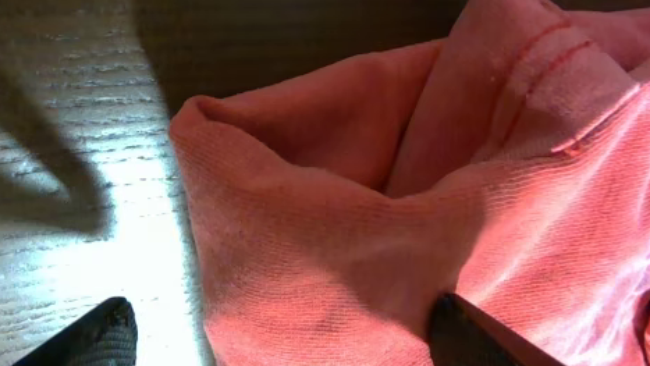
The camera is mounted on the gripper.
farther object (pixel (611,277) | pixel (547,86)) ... pixel (611,277)
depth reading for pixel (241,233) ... 8cm
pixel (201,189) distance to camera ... 8cm
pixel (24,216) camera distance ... 9cm
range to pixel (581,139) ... 9cm
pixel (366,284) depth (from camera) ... 9cm
